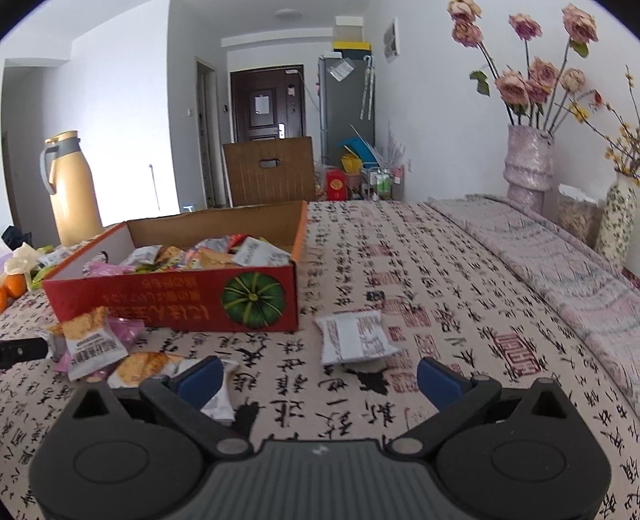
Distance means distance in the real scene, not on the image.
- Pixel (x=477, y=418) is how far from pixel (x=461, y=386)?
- 0.02 metres
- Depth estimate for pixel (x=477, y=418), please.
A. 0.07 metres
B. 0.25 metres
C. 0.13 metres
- A.
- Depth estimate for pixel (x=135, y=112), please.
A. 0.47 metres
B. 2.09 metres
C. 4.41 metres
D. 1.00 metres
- B.
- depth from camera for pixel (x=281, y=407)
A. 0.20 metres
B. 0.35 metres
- A.
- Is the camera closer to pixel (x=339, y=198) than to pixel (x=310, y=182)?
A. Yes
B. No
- B.
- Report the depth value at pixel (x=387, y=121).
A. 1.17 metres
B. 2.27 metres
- B.
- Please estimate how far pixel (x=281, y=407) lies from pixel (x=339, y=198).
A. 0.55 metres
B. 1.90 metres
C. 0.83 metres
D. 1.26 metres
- B.
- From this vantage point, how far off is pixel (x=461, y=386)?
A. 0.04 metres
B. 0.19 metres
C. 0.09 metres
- C.
